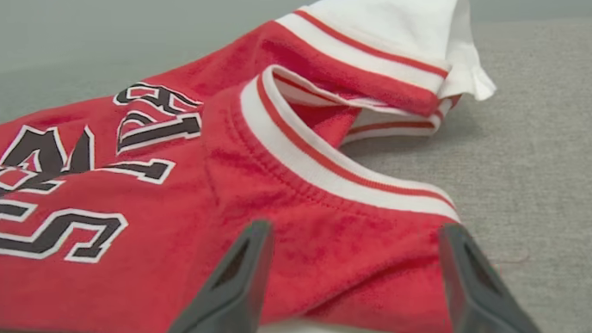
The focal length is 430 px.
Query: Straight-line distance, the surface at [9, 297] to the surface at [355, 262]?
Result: approx 14.3 centimeters
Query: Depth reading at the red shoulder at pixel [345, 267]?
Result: Maybe 13.6 centimeters.
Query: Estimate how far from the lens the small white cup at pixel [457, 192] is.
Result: No small white cup in view, so I can't say.
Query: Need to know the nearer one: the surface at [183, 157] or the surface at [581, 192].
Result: The nearer one is the surface at [581, 192].
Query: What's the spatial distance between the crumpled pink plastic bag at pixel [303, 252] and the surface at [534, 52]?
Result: No crumpled pink plastic bag in view, so I can't say.
